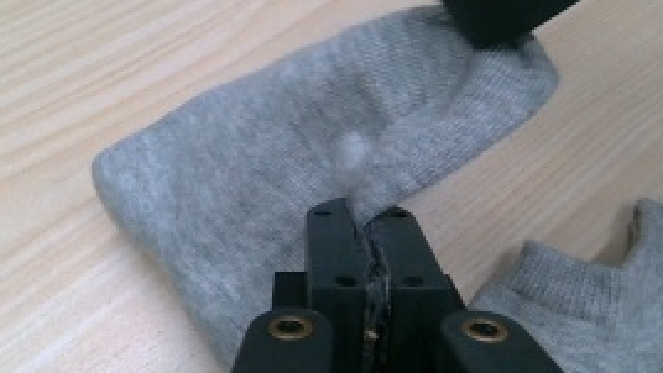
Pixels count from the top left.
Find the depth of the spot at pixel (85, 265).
Around 14.3 cm
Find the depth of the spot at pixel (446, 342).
Around 6.9 cm
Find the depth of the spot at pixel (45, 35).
Around 19.8 cm
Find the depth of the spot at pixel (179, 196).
Around 12.4 cm
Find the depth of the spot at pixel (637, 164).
Around 17.2 cm
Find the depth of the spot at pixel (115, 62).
Around 19.1 cm
